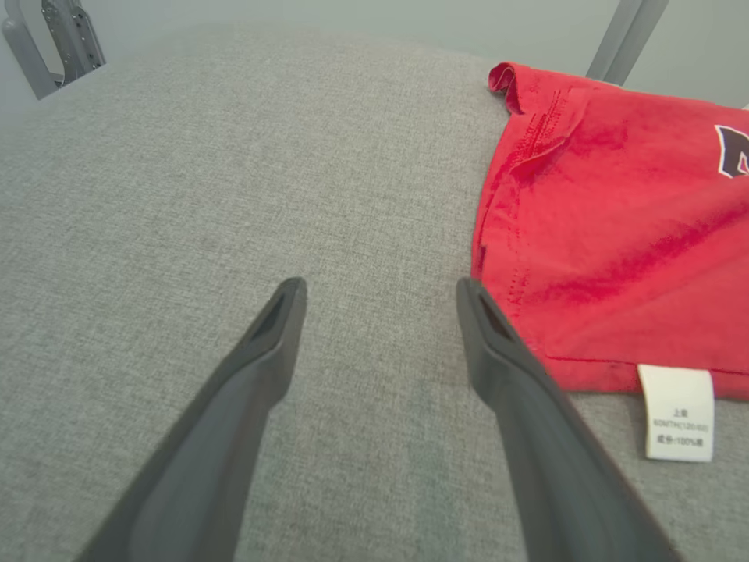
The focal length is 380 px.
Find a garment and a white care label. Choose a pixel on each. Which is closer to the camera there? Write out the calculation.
Garment: at (672, 227), depth ~ 17.1 cm
White care label: at (676, 387), depth ~ 13.3 cm
Compare the depths: 13.3 < 17.1
Closer: white care label
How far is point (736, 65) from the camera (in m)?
0.577
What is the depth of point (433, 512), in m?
0.116
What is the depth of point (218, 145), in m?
0.216
